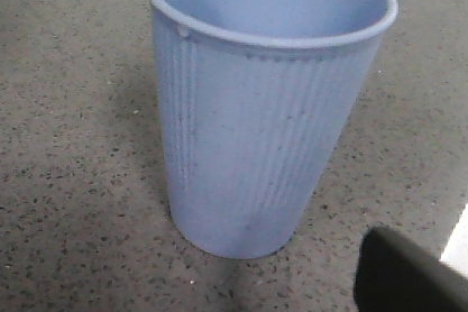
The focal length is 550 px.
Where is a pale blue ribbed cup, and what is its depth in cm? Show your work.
Location: (235, 152)
Endpoints: (155, 50), (338, 136)
Size in pixels = √((338 − 155)² + (136 − 50)²) = 202 px
Real size ≈ 6.7 cm
Distance = focal length × real size / size in pixels = 550 × 6.7 / 202 = 18.2 cm
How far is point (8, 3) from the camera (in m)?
0.411
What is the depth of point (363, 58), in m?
0.162
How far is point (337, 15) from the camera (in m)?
0.189
